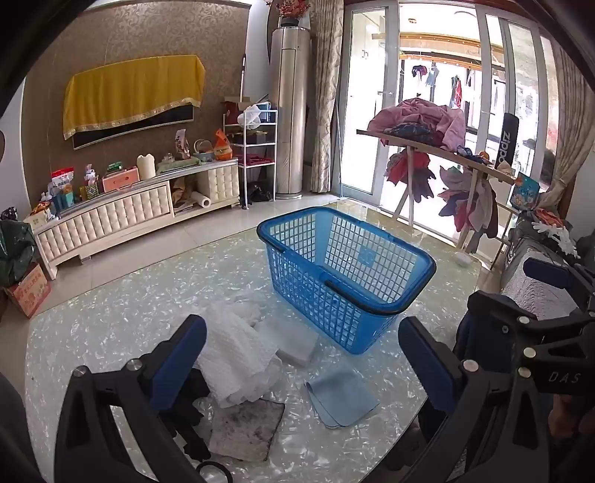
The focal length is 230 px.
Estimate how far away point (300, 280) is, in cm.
32.0
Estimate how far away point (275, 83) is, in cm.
147.5
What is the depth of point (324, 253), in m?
0.443
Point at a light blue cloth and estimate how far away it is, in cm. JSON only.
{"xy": [341, 399], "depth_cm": 22.9}
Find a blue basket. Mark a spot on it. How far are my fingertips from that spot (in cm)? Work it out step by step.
Where the fingertips would meet: at (300, 308), depth ~ 13.1 cm
Blue basket: at (350, 275), depth ~ 41.8 cm
Forward = object depth - fingertip depth = 41.8 - 13.1 = 28.7 cm
Right of the fingertips ~ 9.3 cm
Down from the fingertips ~ 1.5 cm
Straight-line distance = sqrt(forward**2 + right**2 + down**2) = sqrt(28.7**2 + 9.3**2 + 1.5**2) = 30.2 cm
